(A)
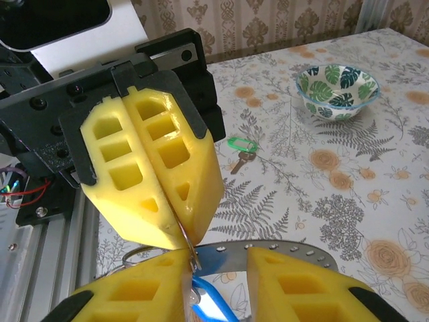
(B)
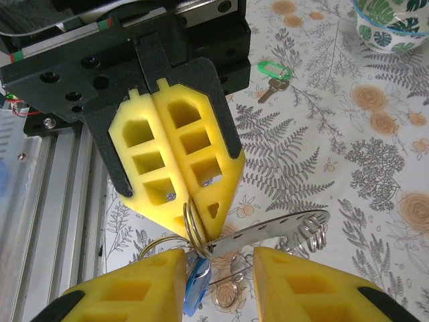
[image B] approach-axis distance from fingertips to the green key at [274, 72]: 30 cm
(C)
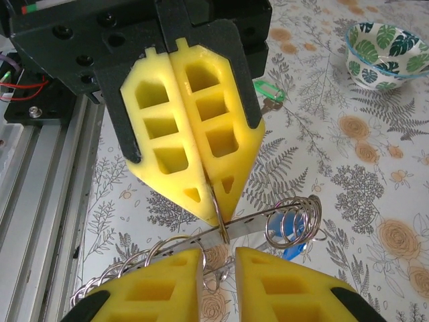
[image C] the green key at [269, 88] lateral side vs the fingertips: Right
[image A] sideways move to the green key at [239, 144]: 4 cm right
